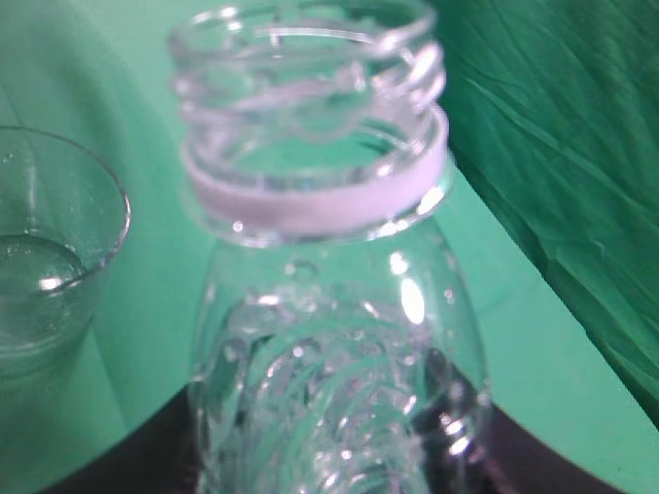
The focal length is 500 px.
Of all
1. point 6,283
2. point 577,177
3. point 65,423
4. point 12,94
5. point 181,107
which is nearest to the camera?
point 65,423

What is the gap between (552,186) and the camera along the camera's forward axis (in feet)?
1.506

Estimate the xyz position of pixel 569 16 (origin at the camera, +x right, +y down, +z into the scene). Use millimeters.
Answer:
(196, -175, 420)

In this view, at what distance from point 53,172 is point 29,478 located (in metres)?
0.141

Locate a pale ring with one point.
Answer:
(318, 196)

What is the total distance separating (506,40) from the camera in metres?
0.460

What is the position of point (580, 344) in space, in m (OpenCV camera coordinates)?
(0.205, 0.095, 0.421)

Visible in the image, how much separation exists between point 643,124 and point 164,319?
38.0cm

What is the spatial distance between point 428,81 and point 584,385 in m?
0.310

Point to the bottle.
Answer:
[330, 340]

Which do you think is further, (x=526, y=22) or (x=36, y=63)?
(x=526, y=22)

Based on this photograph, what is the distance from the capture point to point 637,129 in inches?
15.79

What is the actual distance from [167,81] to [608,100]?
35.3 centimetres

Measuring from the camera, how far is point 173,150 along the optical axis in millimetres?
360

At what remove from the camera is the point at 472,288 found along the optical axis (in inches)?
16.08

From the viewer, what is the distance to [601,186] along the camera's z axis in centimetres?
42.9

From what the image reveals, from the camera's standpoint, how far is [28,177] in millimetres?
255

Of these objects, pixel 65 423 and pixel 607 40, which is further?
pixel 607 40

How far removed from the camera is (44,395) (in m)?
0.236
